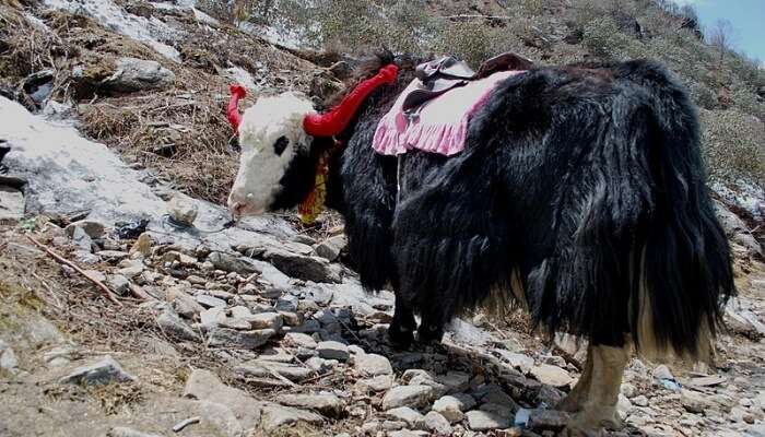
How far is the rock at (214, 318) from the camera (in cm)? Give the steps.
Edge pixels: (199, 316), (226, 316)
Real size: about 10.4 cm
Size in the image = 226 - 199 = 27 px
Focal length: about 690 px
Distance from the camera = focal length * real size / size in the image = 690 * 10.4 / 27 = 265.8 cm
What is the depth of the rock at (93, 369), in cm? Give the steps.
Edge pixels: (60, 382), (131, 375)
Real size: about 19.7 cm
Size in the image = sqrt((131 - 60)^2 + (382 - 375)^2) = 71 px
Distance from the camera = focal length * real size / size in the image = 690 * 19.7 / 71 = 191.5 cm
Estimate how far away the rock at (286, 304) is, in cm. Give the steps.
Edge pixels: (275, 303), (298, 303)
Real size: about 10.0 cm
Size in the image = 298 - 275 = 23 px
Distance from the camera = focal length * real size / size in the image = 690 * 10.0 / 23 = 300.0 cm
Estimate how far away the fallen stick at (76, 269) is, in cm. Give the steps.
Edge pixels: (24, 233), (122, 304)
Real size: about 45.8 cm
Size in the image = sqrt((122 - 24)^2 + (304 - 233)^2) = 121 px
Distance from the camera = focal length * real size / size in the image = 690 * 45.8 / 121 = 261.2 cm
